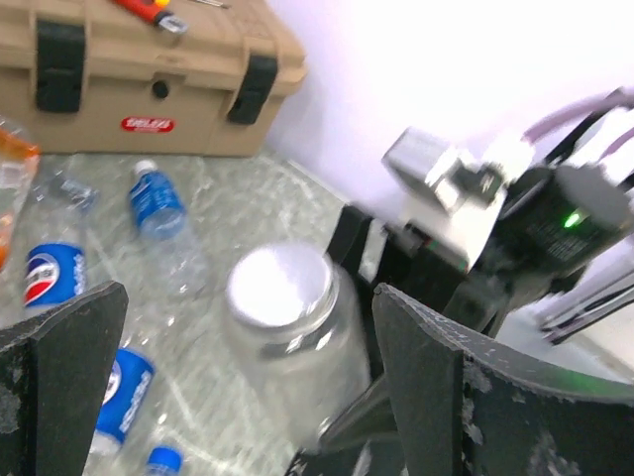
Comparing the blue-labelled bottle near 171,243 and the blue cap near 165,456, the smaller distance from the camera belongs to the blue cap.
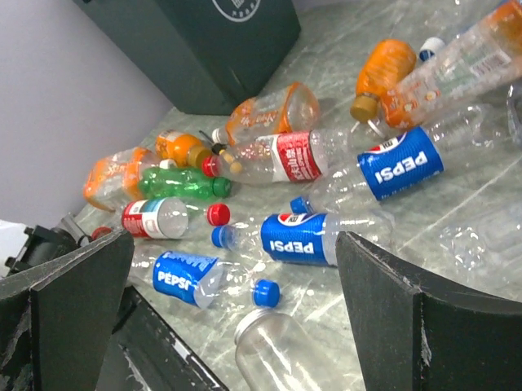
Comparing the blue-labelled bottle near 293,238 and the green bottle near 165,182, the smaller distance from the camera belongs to the blue-labelled bottle.
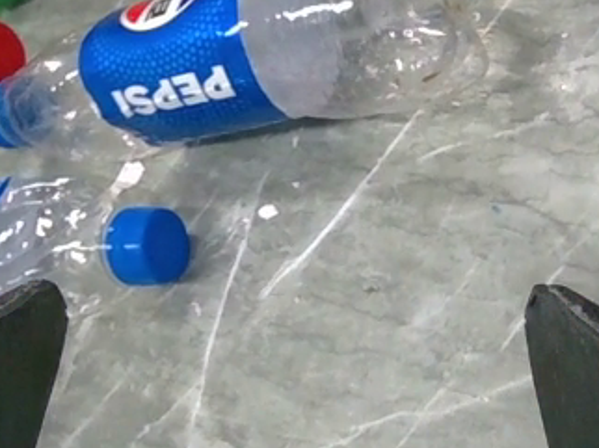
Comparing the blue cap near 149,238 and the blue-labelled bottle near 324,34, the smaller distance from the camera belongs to the blue-labelled bottle.
